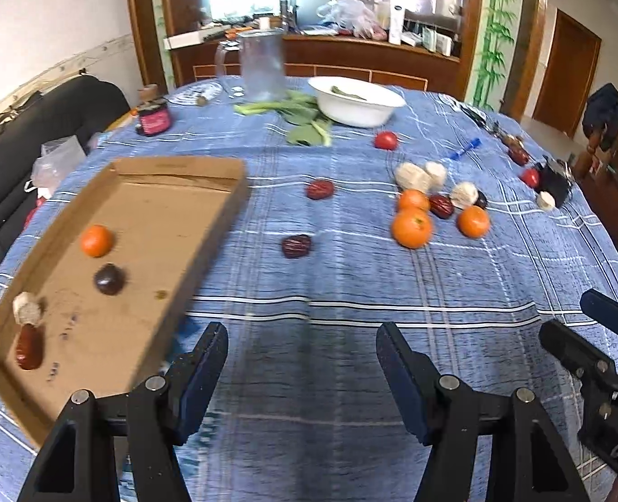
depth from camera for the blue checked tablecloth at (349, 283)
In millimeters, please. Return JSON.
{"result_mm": 214}
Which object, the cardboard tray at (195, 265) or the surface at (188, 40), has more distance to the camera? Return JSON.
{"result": "surface at (188, 40)"}
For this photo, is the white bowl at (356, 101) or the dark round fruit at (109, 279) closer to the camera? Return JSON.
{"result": "dark round fruit"}
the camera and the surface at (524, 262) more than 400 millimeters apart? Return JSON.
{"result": false}
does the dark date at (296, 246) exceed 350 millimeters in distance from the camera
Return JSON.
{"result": false}
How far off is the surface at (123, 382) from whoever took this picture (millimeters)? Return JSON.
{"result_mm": 150}
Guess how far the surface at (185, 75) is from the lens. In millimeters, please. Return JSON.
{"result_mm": 1034}
